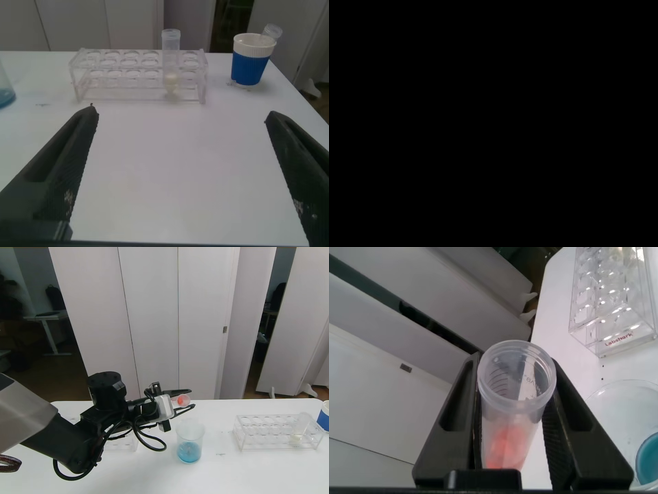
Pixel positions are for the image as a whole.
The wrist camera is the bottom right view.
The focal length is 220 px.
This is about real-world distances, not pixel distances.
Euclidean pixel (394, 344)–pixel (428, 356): 16.9 cm
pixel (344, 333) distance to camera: 77.0 cm
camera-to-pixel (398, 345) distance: 105.4 cm
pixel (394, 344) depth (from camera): 104.6 cm
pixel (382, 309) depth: 99.1 cm
